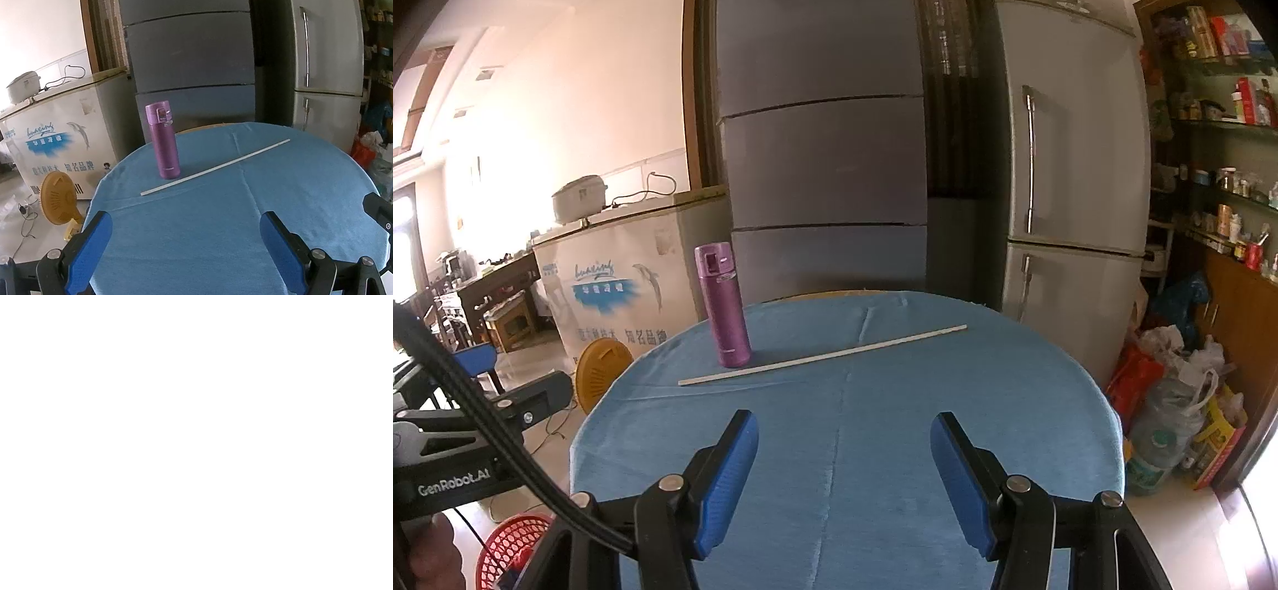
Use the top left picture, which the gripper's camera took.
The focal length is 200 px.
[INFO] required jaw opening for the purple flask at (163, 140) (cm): 6.0
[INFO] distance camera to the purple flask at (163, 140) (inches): 19.7
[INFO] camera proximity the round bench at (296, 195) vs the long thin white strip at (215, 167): round bench
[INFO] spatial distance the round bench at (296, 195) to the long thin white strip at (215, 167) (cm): 24.8
